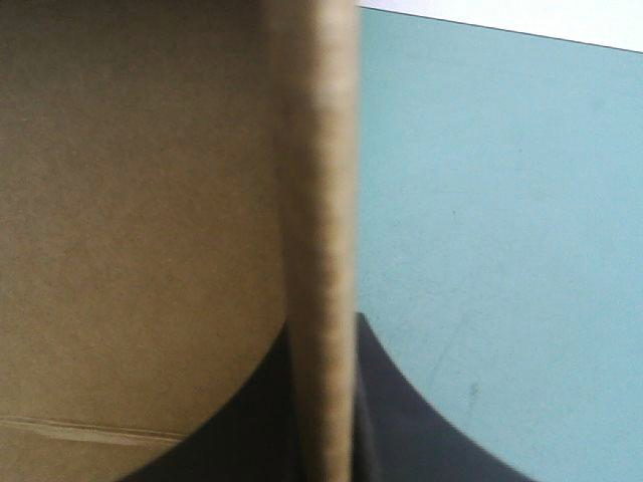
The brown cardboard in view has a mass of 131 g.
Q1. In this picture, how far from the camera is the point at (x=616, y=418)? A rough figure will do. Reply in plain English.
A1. 37 cm.

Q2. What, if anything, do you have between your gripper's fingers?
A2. A blurry, upright brown edge that looks like cardboard is between the dark fingers.

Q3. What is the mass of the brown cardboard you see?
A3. 131 g

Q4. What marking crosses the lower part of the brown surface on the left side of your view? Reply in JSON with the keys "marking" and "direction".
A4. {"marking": "crease-like line", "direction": "roughly horizontal"}

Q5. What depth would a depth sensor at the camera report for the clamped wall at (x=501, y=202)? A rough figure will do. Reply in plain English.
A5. It's 44 cm away.

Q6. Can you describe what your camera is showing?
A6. A blurry brown cardboard-like edge runs down the middle close to the camera, with a brown surface on the left, a pale blue-green surface on the right, and dark gripper fingers at the bottom.

